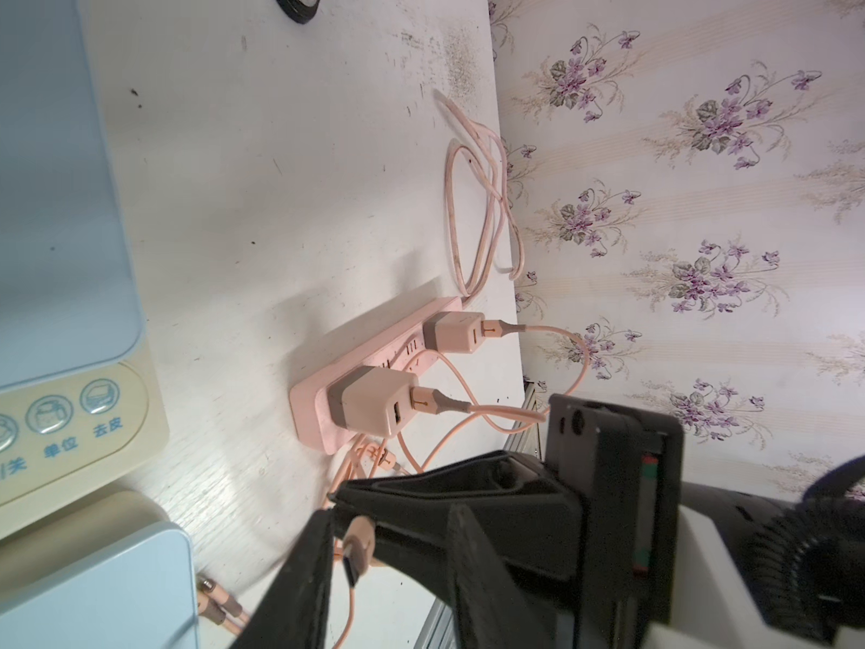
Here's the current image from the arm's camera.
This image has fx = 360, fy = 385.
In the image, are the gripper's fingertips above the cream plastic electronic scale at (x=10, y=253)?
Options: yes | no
no
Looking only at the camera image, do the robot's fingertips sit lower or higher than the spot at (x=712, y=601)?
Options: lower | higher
higher
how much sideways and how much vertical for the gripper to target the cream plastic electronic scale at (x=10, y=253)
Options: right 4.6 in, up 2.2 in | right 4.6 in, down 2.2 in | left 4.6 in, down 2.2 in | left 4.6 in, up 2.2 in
left 4.6 in, up 2.2 in
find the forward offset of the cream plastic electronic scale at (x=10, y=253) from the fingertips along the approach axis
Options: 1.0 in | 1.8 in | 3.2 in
1.8 in
